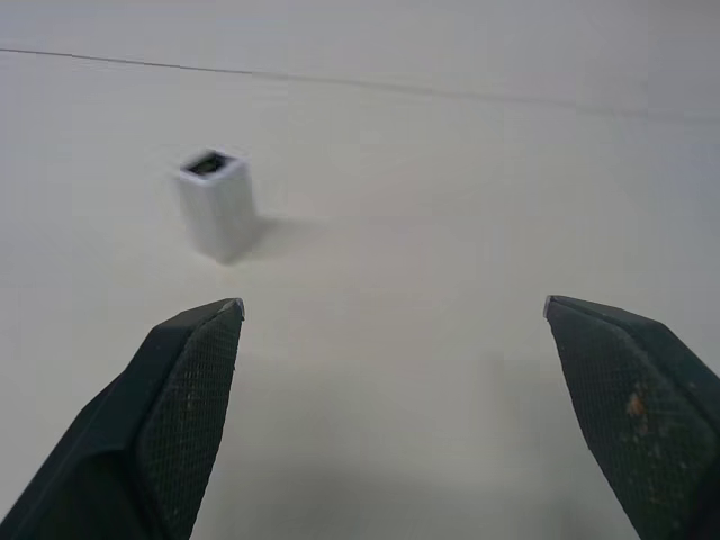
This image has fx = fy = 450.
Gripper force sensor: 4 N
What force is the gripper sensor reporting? The gripper force sensor reports 4 N.
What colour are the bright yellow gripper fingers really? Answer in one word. Black
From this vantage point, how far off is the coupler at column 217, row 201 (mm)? Around 139mm.
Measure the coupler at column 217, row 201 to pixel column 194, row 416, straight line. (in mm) They're about 83mm apart.
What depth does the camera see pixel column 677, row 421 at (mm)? About 61mm.
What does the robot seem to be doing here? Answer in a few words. Possibly reaching for a small object
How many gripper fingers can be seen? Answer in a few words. Two gripper fingers
